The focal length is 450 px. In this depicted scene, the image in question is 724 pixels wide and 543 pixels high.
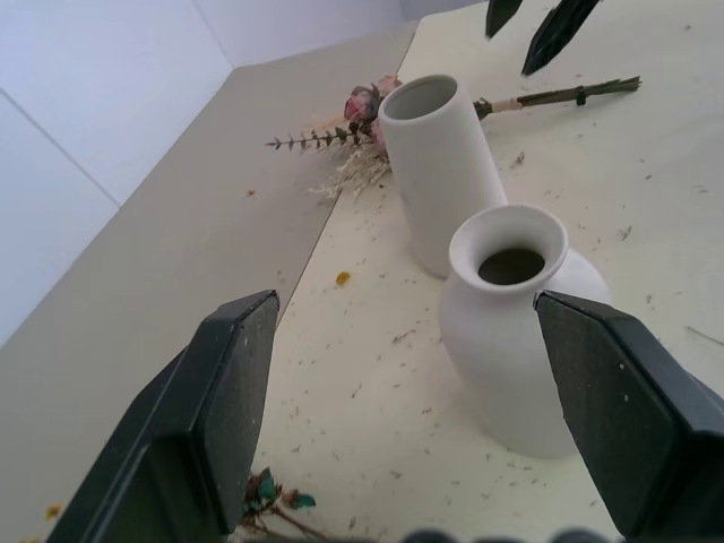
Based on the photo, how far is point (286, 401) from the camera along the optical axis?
0.331 meters

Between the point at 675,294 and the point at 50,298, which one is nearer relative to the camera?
the point at 675,294

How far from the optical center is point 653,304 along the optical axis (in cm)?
27.4

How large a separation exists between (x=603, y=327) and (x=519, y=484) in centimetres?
20.0

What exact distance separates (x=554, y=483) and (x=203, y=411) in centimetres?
23.2

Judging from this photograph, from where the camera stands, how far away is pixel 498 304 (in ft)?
0.569

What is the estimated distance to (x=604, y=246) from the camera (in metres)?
0.315

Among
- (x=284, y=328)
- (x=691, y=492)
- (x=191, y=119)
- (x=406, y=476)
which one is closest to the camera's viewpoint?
(x=691, y=492)

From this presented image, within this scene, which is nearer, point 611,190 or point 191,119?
point 611,190

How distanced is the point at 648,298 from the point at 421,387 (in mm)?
155

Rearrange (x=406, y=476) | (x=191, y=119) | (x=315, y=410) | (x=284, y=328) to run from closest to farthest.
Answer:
(x=406, y=476) → (x=315, y=410) → (x=284, y=328) → (x=191, y=119)

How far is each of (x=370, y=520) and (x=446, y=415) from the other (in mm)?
76

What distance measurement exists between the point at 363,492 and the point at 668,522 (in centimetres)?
22.8

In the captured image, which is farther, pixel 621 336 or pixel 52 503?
pixel 52 503

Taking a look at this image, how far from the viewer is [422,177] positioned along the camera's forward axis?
0.916 feet

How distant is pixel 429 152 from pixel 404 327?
0.433 ft

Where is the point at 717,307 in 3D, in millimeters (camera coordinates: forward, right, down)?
(259, 210, 17)

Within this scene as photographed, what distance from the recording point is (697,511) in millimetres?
61

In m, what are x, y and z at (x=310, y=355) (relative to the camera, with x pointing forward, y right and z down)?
(0.350, -0.041, 0.062)

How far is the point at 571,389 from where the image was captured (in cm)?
9.0

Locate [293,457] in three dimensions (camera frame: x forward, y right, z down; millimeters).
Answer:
(299, -46, 121)

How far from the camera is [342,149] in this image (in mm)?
529

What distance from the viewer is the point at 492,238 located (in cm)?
19.2
